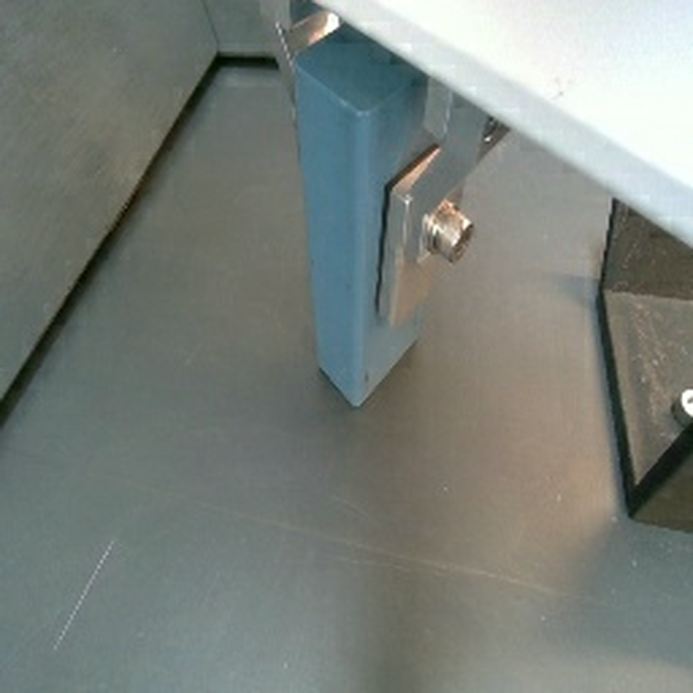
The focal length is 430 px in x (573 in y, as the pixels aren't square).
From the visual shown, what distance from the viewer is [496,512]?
0.150 metres

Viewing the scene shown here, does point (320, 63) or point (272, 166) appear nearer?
point (320, 63)

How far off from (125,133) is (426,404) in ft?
0.697

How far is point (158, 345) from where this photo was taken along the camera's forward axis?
19.9 cm

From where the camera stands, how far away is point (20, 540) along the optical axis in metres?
0.159

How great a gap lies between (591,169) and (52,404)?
0.690 ft

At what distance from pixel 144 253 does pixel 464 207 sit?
0.571 feet

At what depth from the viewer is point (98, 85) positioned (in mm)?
243

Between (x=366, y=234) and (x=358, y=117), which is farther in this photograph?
(x=366, y=234)

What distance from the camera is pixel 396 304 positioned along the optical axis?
0.456ft

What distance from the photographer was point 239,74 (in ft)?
1.037

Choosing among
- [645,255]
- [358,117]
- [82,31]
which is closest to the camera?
[358,117]

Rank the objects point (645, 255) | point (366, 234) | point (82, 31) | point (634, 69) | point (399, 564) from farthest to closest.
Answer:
point (82, 31) > point (645, 255) > point (399, 564) > point (366, 234) > point (634, 69)

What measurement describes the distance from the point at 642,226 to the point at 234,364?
0.181 metres

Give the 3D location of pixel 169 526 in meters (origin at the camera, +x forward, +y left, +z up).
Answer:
(0.157, 0.063, -0.050)

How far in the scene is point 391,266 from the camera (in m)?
0.129

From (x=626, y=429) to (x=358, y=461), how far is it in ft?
0.325

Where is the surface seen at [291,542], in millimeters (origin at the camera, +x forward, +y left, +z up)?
(151, 17, -52)

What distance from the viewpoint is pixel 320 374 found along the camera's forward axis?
18.4 centimetres

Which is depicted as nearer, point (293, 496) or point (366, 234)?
point (366, 234)

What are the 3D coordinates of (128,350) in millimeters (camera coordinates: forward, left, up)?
(198, 99, 0)

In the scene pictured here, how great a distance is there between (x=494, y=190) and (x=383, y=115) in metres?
0.152

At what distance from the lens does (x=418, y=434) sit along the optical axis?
0.547ft
